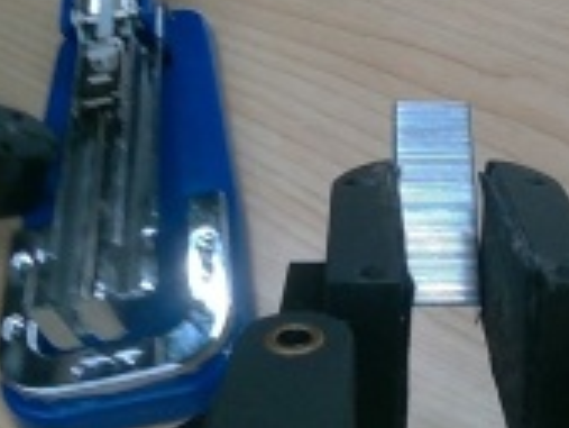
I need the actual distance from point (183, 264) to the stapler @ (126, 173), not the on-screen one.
Approximately 25 mm
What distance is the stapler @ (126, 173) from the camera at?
Approximately 178 mm
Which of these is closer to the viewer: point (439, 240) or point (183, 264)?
Point (439, 240)
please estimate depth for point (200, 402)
Approximately 168 mm
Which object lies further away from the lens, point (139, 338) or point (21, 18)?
Point (21, 18)
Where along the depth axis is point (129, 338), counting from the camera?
Approximately 166 mm
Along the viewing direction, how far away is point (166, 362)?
Approximately 161 mm
